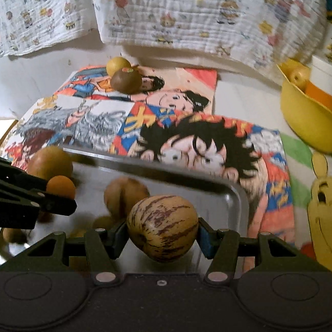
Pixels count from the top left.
farther from viewpoint the shiny metal tray located at (233, 201) vs the white printed cloth located at (185, 22): white printed cloth
the point at (257, 91) observed depth (m): 0.377
the point at (194, 62) range from camera (m): 0.381
